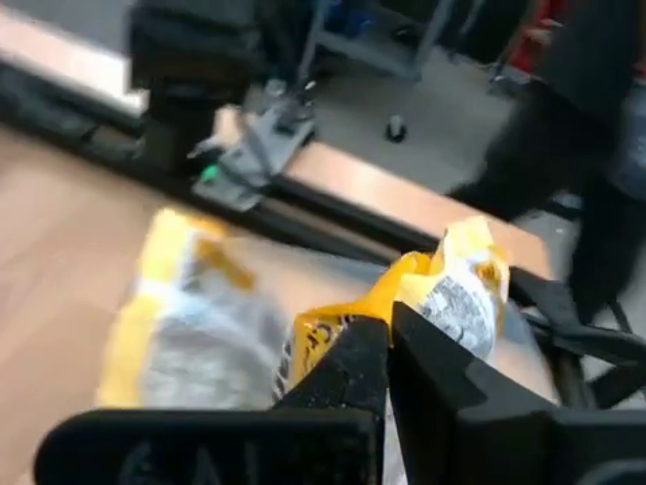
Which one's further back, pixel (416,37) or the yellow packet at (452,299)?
pixel (416,37)
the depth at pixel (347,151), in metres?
approx. 2.271 metres
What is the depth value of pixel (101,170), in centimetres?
approx. 36.9 centimetres
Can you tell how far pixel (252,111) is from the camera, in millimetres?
approx. 477 millimetres
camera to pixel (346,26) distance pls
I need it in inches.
approx. 101.1 inches
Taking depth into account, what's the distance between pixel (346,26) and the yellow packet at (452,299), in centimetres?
approx. 276.3 centimetres
